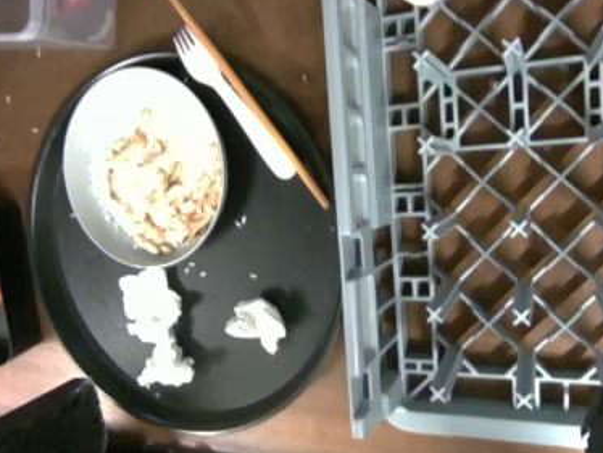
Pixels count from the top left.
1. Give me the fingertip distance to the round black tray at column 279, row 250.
0.375 metres.
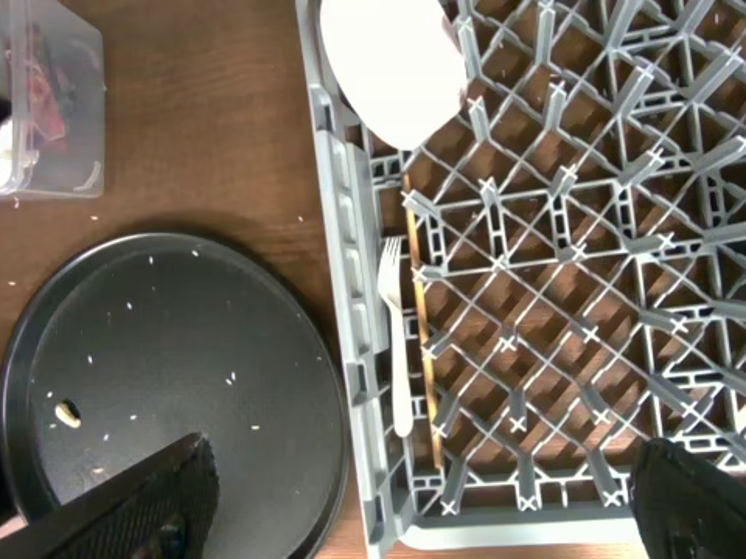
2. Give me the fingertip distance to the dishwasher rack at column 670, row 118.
0.379 metres.
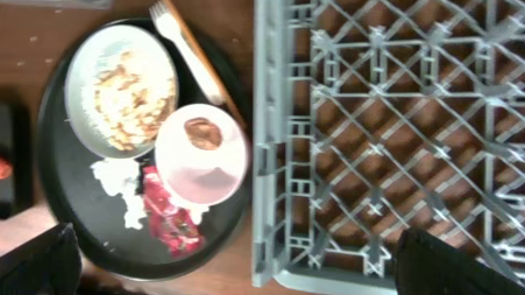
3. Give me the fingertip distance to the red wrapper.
0.416 metres.
